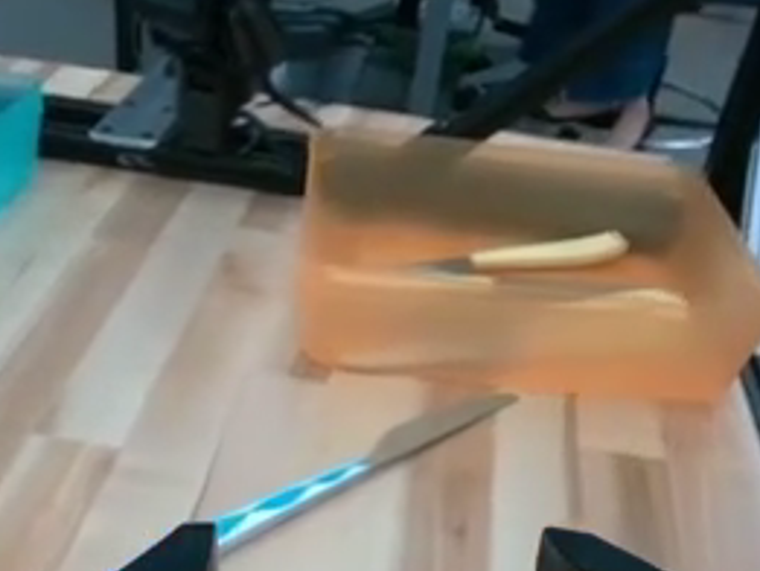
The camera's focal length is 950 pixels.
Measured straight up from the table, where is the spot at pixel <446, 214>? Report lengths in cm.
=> 2.0 cm.
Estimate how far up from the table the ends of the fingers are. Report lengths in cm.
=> 22.0 cm.
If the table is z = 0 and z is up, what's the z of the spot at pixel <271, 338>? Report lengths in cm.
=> 0.0 cm.
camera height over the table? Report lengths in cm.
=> 30.1 cm.
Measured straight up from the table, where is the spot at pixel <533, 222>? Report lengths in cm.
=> 2.1 cm.
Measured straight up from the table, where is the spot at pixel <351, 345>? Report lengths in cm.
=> 2.0 cm.
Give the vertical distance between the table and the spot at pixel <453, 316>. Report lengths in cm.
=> 4.5 cm.
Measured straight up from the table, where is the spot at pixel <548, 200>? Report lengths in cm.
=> 3.5 cm.
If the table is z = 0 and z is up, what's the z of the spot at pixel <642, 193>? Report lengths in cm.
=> 4.8 cm.
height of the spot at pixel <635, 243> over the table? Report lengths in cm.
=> 1.7 cm.
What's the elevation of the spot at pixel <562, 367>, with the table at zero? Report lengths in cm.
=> 2.0 cm.
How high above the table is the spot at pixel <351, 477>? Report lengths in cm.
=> 0.0 cm.
